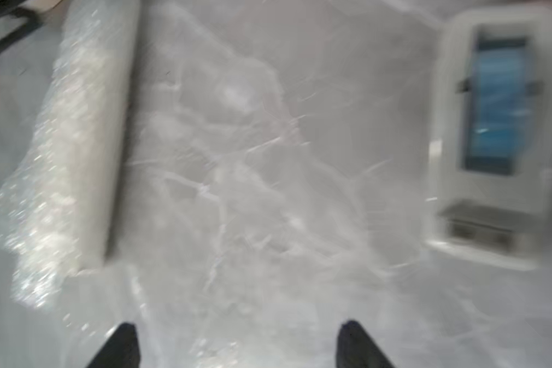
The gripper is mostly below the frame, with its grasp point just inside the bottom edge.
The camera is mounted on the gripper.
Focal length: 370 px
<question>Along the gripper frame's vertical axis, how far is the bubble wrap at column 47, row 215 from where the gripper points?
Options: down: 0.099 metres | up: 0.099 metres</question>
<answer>down: 0.099 metres</answer>
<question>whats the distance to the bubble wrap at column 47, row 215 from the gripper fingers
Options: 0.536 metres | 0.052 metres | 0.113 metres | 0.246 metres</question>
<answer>0.246 metres</answer>
